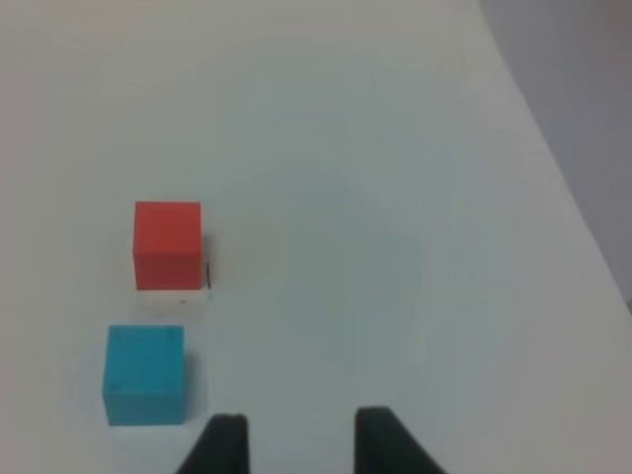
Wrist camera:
Would turning the camera to the right make the cyan-blue cube at (143, 385) drift toward the edge of the frame?
yes

Would the red cube at (169, 226) be in the half of this photo touching the neighbouring image if the neighbour went on the right?
no

With a gradient filter shading the upper part of the frame, which of the cyan-blue cube at (143, 385) or the red cube at (169, 226) receives heavier shading?
the red cube

If this photo were flipped vertically, which side would the cyan-blue cube at (143, 385) be on, left or right?
left

Rotating the image by a full turn, which half holds the red cube at (169, 226), left or right?
left

